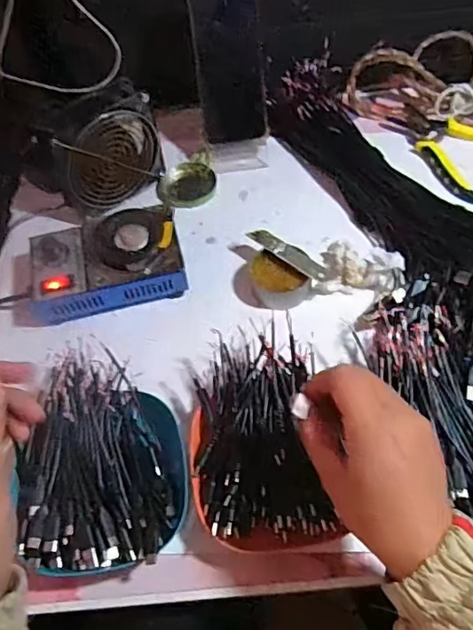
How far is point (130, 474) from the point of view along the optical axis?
418 millimetres

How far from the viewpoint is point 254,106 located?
62.2 centimetres

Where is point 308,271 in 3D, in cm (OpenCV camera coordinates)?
(7.1, -4.3, 51.0)

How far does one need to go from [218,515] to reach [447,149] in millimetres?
506

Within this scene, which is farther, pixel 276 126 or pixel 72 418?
pixel 276 126

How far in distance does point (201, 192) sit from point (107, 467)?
1.124ft

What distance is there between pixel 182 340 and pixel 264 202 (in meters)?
0.202

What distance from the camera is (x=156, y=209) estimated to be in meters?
0.554

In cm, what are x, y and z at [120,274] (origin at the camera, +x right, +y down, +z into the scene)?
(-11.3, -3.9, 50.6)

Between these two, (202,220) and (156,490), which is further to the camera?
(202,220)

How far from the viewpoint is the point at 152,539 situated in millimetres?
384

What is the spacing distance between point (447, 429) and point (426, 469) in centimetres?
13.1

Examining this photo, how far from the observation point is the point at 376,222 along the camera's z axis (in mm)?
563

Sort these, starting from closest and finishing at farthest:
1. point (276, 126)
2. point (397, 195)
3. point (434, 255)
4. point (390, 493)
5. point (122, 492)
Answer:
point (390, 493), point (122, 492), point (434, 255), point (397, 195), point (276, 126)

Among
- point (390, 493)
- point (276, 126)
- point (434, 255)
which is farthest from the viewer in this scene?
point (276, 126)

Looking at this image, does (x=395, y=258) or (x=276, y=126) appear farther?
(x=276, y=126)

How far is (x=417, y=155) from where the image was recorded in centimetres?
62.2

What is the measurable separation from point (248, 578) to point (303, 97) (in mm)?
544

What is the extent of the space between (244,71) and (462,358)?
1.313 ft

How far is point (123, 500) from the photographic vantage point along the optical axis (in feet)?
1.317

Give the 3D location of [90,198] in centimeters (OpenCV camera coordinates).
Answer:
(-16.1, -12.8, 57.6)

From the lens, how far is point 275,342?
1.475ft

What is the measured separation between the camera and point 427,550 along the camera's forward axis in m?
0.284
